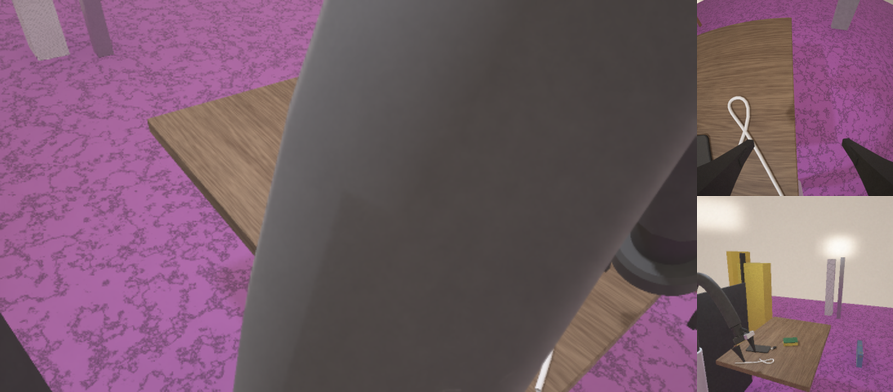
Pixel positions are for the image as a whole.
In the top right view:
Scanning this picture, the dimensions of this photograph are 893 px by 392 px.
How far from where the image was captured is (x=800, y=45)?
4.677 ft

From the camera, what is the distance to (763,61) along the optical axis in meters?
0.236

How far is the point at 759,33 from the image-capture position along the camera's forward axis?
26.8 cm

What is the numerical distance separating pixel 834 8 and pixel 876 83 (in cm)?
176.5

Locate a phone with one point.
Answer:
[698, 150]

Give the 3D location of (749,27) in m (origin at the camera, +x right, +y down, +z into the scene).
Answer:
(-0.130, -0.195, 0.278)

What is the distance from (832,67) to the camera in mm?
1315

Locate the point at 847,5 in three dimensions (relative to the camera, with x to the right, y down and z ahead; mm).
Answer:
(689, -1242, 1143)

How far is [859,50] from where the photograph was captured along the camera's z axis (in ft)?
4.720

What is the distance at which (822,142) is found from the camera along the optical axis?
3.398ft

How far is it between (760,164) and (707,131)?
122 mm

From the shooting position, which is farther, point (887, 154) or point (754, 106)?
point (887, 154)

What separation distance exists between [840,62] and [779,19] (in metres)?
1.240

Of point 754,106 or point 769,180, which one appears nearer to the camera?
point 769,180

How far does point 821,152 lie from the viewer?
3.290 ft

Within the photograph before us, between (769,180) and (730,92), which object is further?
(730,92)

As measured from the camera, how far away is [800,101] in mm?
1170

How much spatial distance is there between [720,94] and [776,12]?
213.8 centimetres
